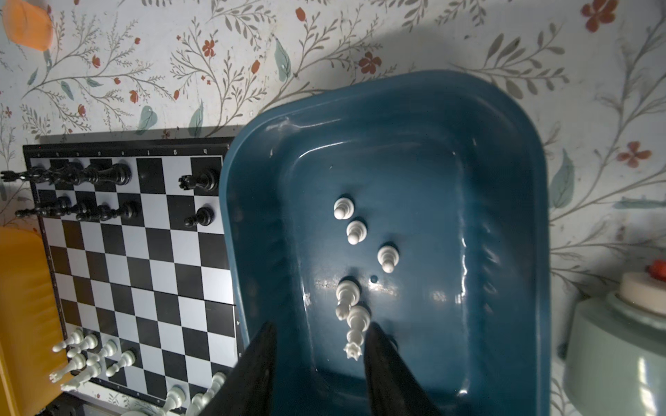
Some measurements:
Moving the white pawn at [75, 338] the greatest distance sideways to touch a side border, which border, right or left, would it touch?
A. left B. right
-> B
Coming at the white pawn from the side nearest the gripper: is that from the left or right in the image?
A. left B. right
-> B
